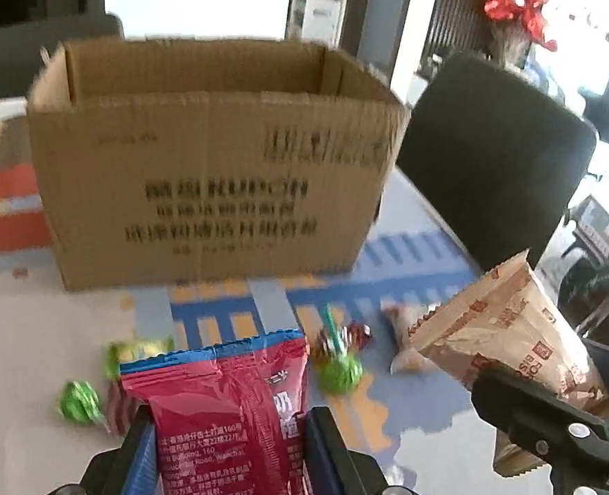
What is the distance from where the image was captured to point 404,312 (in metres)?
0.299

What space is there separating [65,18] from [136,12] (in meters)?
0.619

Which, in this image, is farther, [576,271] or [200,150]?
[576,271]

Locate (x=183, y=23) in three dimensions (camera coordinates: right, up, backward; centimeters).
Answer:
(-35.8, 75.0, -121.3)

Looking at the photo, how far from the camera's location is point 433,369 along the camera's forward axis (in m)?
0.292

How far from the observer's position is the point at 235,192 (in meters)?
0.259

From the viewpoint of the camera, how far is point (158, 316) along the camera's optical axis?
27.9 cm

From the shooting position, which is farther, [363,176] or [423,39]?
[423,39]

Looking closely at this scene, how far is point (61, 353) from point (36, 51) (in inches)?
25.65

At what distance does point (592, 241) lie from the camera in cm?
168.2

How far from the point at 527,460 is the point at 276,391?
0.307 feet

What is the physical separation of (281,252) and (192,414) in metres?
0.210

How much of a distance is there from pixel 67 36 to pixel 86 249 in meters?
0.604

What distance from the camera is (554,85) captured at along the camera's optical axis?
297.7 centimetres

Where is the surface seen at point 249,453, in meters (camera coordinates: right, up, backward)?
(-0.014, -0.054, -0.102)

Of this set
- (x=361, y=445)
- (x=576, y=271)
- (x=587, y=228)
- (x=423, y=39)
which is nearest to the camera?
(x=361, y=445)

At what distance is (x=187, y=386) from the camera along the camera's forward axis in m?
0.107

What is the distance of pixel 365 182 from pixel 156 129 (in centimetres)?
13.9

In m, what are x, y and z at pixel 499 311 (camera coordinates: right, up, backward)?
(0.076, -0.022, -0.151)

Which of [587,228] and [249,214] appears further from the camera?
[587,228]

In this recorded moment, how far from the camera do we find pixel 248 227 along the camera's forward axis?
11.15 inches

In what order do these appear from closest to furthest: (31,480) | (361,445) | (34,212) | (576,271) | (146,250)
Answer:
(31,480), (361,445), (146,250), (34,212), (576,271)

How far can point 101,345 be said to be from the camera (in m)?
0.250
